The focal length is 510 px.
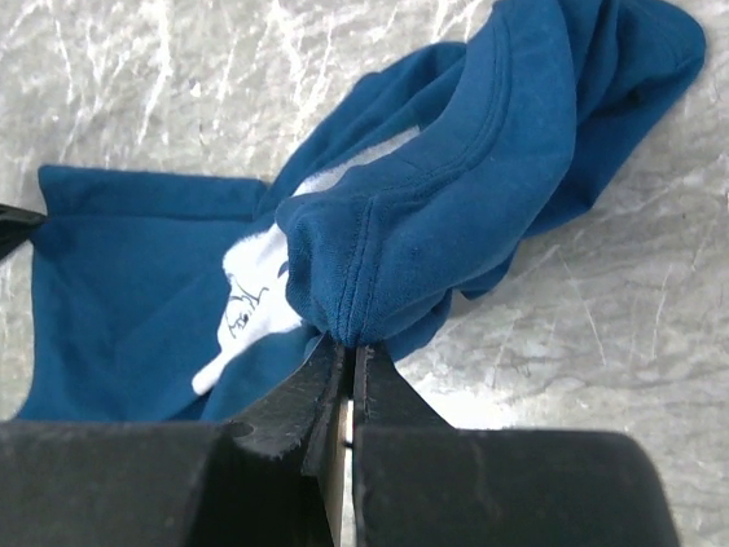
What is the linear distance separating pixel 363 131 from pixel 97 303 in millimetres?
282

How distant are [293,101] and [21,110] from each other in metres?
0.327

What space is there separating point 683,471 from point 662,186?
14.5cm

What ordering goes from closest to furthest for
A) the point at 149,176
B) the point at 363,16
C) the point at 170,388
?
the point at 363,16 < the point at 170,388 < the point at 149,176

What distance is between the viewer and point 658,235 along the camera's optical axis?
257 mm

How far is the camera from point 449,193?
0.171 metres

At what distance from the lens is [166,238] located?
0.399 m

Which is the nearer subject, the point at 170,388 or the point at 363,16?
the point at 363,16

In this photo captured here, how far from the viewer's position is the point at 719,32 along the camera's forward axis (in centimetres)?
24.7

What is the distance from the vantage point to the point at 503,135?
18.4 cm

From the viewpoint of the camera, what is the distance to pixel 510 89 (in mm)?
192

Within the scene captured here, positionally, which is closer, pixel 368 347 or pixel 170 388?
pixel 368 347

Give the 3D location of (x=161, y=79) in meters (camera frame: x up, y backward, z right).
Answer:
(0.160, -0.418, -0.167)

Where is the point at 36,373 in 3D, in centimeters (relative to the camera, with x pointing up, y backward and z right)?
(-8.9, -45.2, -29.1)

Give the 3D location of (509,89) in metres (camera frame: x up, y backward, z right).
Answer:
(0.070, -0.191, 0.055)

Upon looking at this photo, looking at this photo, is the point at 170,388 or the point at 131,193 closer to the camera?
the point at 170,388

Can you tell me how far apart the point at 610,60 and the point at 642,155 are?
56 millimetres

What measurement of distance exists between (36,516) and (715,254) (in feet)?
0.953

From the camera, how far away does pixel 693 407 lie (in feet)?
0.818

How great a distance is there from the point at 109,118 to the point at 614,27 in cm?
40.1

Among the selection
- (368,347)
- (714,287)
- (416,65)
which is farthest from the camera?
(416,65)

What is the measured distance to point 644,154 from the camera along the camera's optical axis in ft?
0.855

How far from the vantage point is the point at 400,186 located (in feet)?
0.552
